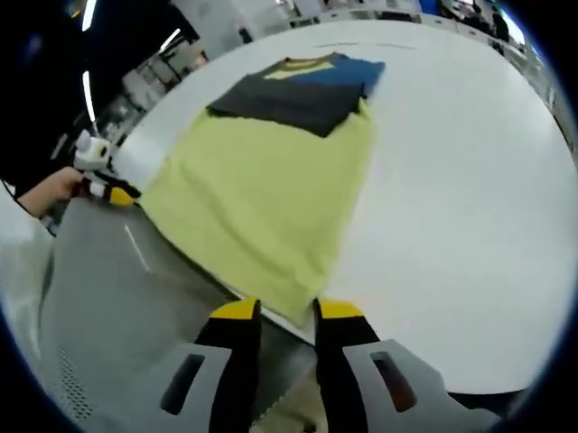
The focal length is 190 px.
For this image, determine the depth of the surface at x=430, y=305. Answer: 8.7 centimetres
Camera distance of the surface at x=200, y=115? Answer: 34.1 centimetres
I want to know how far the surface at x=219, y=86 is from the camera. Answer: 46.8 centimetres
Which is closer to the camera if you compare the surface at x=181, y=100 and the surface at x=172, y=237? Answer: The surface at x=172, y=237
Compare the surface at x=349, y=367 with the surface at x=422, y=346: which one is closer to the camera? Answer: The surface at x=349, y=367
Please estimate how far the surface at x=349, y=367 lies from the surface at x=219, y=86. Answer: 66.2 centimetres
